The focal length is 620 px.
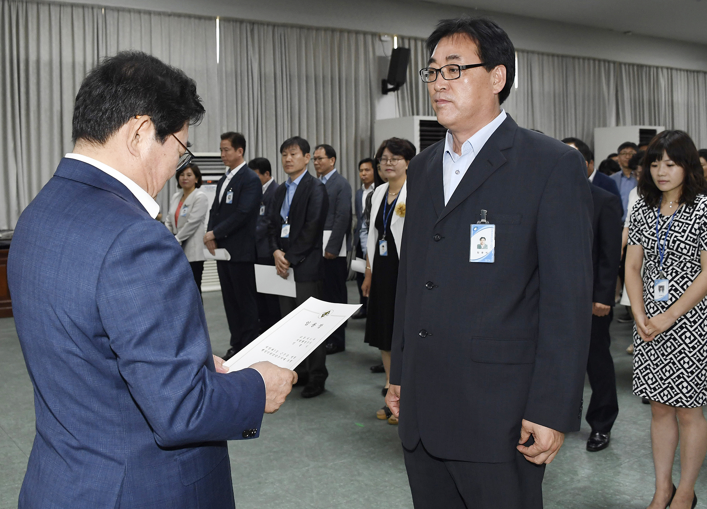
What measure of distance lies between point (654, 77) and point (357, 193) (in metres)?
8.35

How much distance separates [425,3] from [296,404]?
7572 millimetres

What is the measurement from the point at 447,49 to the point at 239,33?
750 centimetres

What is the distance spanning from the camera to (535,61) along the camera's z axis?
10773 mm

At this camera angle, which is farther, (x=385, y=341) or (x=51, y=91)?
(x=51, y=91)

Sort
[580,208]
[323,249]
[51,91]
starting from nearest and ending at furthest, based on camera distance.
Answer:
[580,208] → [323,249] → [51,91]

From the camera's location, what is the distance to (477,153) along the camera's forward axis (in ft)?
4.93

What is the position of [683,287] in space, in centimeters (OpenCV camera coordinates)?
(127, 13, 236)

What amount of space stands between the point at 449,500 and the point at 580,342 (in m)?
0.52

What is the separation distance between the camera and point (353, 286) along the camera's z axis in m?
8.78

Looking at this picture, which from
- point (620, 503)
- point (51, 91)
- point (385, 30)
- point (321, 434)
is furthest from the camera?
point (385, 30)

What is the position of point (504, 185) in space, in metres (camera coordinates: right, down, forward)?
(0.35, -0.16, 1.42)

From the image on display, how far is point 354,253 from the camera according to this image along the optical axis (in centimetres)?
790

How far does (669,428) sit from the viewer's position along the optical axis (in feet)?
7.82

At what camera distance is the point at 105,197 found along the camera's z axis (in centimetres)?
100

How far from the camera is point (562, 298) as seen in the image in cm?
134

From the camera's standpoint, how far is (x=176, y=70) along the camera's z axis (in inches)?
44.0

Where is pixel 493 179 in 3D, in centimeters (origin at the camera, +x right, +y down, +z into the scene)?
(33, -17, 143)

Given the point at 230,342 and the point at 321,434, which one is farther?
the point at 230,342

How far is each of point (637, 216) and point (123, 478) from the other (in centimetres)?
223

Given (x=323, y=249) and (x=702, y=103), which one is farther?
(x=702, y=103)

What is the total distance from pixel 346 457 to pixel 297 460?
0.78 ft

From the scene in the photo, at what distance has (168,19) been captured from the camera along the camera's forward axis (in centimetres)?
791
